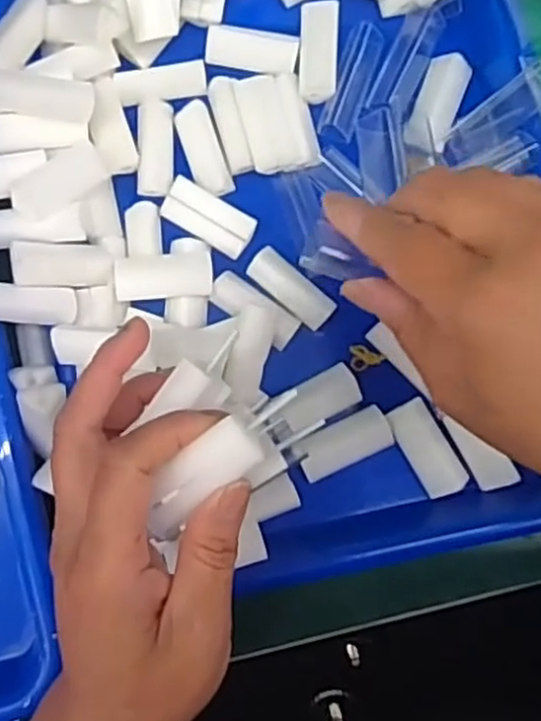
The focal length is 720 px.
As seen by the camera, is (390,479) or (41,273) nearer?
(41,273)

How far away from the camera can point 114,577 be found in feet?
0.734

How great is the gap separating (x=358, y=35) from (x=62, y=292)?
194mm

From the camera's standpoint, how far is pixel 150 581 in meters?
0.235

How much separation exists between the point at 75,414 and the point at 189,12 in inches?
8.72

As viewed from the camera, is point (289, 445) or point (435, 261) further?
point (289, 445)

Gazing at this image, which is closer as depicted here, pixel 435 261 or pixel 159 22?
pixel 435 261

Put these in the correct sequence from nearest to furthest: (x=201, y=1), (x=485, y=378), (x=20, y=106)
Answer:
(x=485, y=378), (x=20, y=106), (x=201, y=1)

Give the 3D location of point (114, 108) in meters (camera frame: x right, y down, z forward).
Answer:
(-0.077, -0.124, 0.345)

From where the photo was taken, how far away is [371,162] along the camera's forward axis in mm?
350

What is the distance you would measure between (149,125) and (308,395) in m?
0.154

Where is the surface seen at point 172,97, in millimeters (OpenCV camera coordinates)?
(-49, -131, 352)

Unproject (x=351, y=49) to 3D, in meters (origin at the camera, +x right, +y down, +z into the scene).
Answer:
(0.040, -0.156, 0.362)

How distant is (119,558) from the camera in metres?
0.223

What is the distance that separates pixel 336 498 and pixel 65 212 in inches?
7.22

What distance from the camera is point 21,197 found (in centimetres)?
30.8

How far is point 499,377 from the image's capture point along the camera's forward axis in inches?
9.04

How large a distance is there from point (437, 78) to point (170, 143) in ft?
0.443

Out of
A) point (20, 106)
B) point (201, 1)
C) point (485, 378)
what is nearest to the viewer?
point (485, 378)

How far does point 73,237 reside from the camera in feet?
1.048

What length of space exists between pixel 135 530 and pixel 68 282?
14.1cm

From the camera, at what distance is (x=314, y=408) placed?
13.67 inches

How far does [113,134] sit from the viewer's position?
1.130 ft
